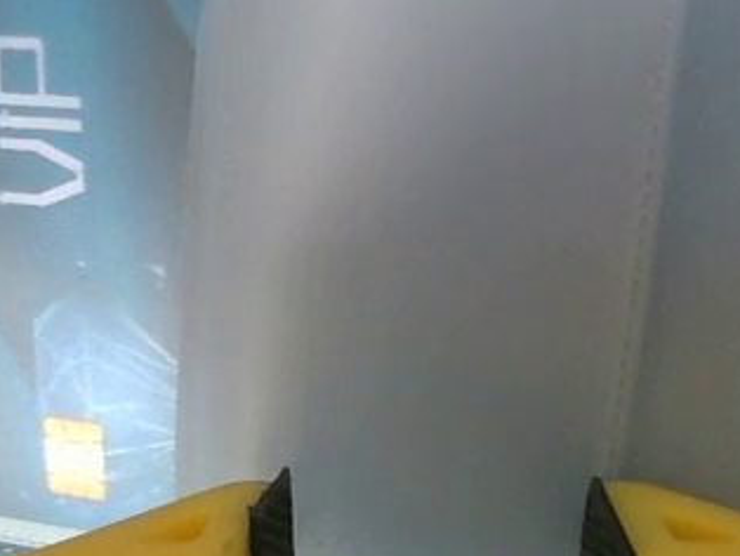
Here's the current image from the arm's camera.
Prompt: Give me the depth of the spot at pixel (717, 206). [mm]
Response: 81 mm.

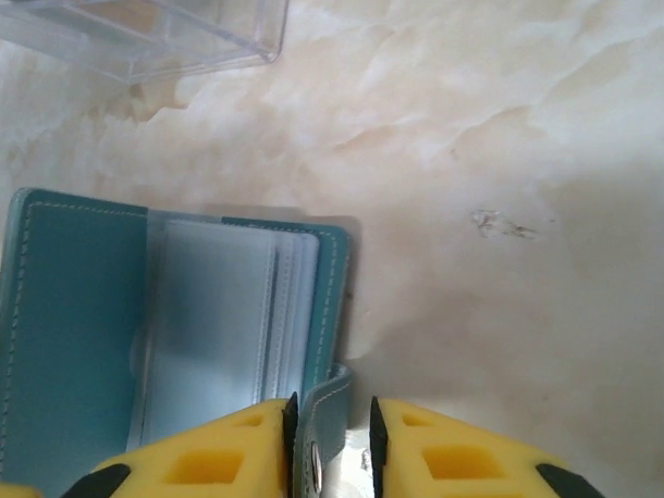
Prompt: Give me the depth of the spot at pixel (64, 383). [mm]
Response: 131 mm.

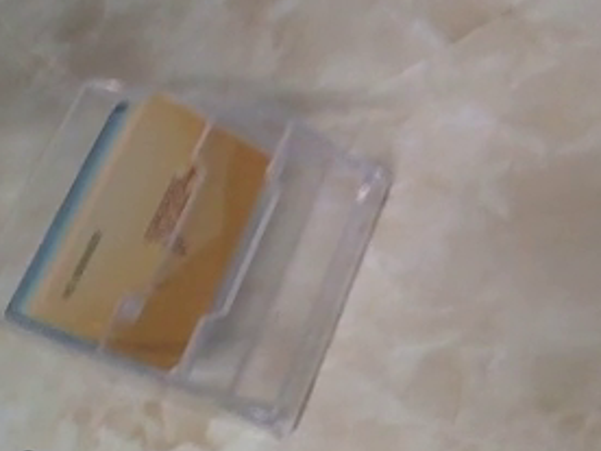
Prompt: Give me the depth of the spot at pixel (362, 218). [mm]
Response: 337 mm.

